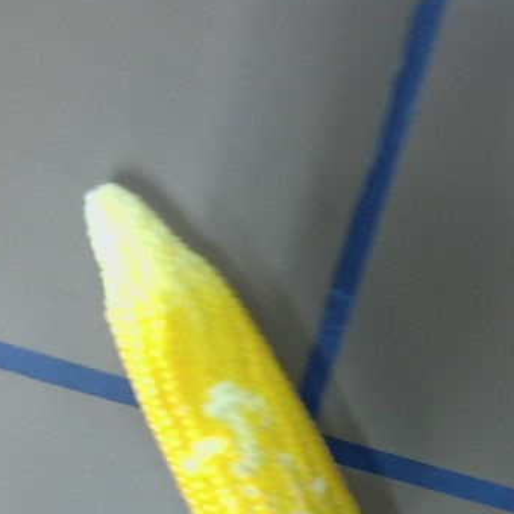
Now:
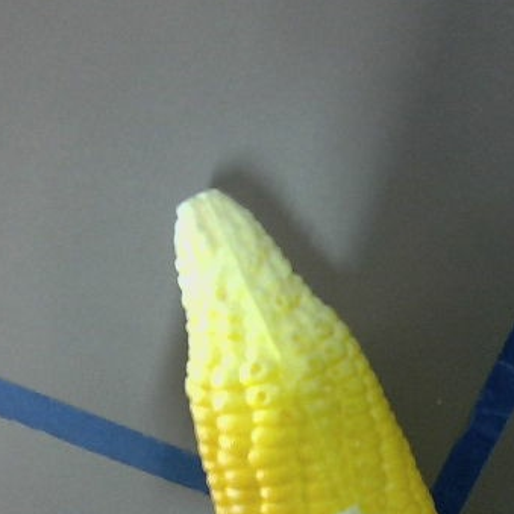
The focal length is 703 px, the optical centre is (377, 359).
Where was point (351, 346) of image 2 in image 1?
[217, 280]
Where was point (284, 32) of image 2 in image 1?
[150, 76]
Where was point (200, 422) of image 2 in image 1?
[119, 336]
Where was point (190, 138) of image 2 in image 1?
[93, 153]
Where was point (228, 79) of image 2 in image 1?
[115, 111]
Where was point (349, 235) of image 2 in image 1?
[213, 210]
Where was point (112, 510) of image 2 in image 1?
[65, 430]
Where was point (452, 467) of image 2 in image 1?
[310, 370]
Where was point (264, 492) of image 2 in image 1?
[165, 375]
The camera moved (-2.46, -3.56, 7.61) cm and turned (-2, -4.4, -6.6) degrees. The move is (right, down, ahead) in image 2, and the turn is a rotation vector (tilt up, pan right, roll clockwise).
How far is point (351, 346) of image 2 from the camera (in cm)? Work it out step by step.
Same point in image 1: (217, 280)
Lens distortion: small
Corrected for the turn = (217, 280) rotated by (2, 4.4, 6.6) degrees = (284, 242)
Disparity in y = 242 - 346 = -104 px
Pixels from centre = 242 - 359 = -117 px
Depth = (focal length × move down - pixels from centre × move ahead) / disparity = (703 × (-3.56) - (-117) × 7.61) / (-104) = (-2502.68 - (-890.37)) / (-104) = -1612.31 / (-104) = 15.5 cm
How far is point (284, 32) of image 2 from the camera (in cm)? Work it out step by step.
Same point in image 1: (150, 76)
Lens distortion: small
Corrected for the turn = (150, 76) rotated by (2, 4.4, 6.6) degrees = (240, 32)
Disparity in x = 240 - 284 = -44 px
Pixels from centre = 240 - 377 = -137 px
Depth = (focal length × move right - pixels from centre × move ahead) / disparity = (703 × (-2.46) - (-137) × 7.61) / (-44) = (-1729.38 - (-1042.57)) / (-44) = -686.81 / (-44) = 15.6 cm
